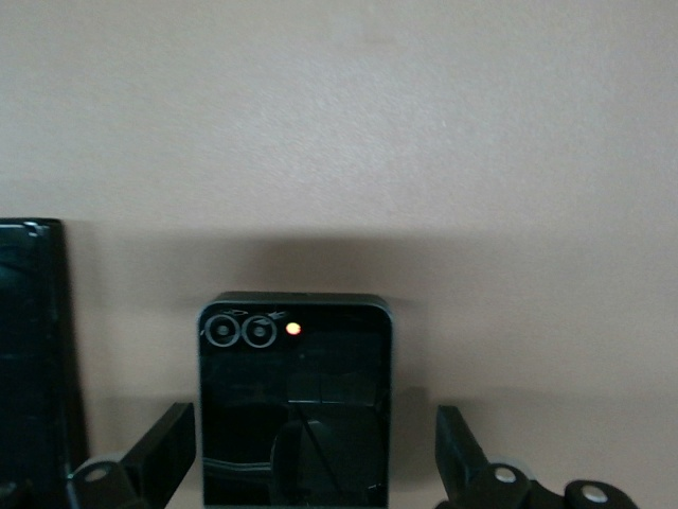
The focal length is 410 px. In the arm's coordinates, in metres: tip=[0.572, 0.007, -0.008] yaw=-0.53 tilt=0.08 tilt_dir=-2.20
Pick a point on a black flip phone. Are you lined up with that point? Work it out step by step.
Black flip phone: pixel (295, 402)
Going straight down, the gripper lands at: (316, 414)
Offset right in the picture ~ -0.006 m
Offset up in the picture ~ 0.014 m
Picture right, in the arm's axes = (cos(yaw), sin(yaw)) = (cos(-0.53), sin(-0.53)) = (0.863, -0.506)
Picture up, in the arm's axes = (-sin(yaw), cos(yaw)) = (0.506, 0.863)
Move = offset right * picture right + offset up * picture up = -0.006 * (0.863, -0.506) + 0.014 * (0.506, 0.863) = (0.002, 0.015) m
Target = tip + move = (0.572, 0.007) + (0.002, 0.015) = (0.574, 0.022) m
Length of the move = sqrt(0.002**2 + 0.015**2) = 0.015 m
Lined up (within 0.02 m)? 0.015 < 0.02, so yes
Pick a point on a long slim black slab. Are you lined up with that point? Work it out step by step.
Long slim black slab: pixel (37, 360)
Going straight down, the gripper lands at: (316, 414)
Offset right in the picture ~ -0.103 m
Offset up in the picture ~ 0.028 m
Picture right, in the arm's axes = (cos(yaw), sin(yaw)) = (cos(-0.53), sin(-0.53)) = (0.863, -0.506)
Picture up, in the arm's axes = (-sin(yaw), cos(yaw)) = (0.506, 0.863)
Move = offset right * picture right + offset up * picture up = -0.103 * (0.863, -0.506) + 0.028 * (0.506, 0.863) = (-0.075, 0.076) m
Target = tip + move = (0.572, 0.007) + (-0.075, 0.076) = (0.497, 0.083) m
Length of the move = sqrt((-0.075)**2 + 0.076**2) = 0.107 m
Lined up (within 0.02 m)? 0.107 >= 0.02, so no
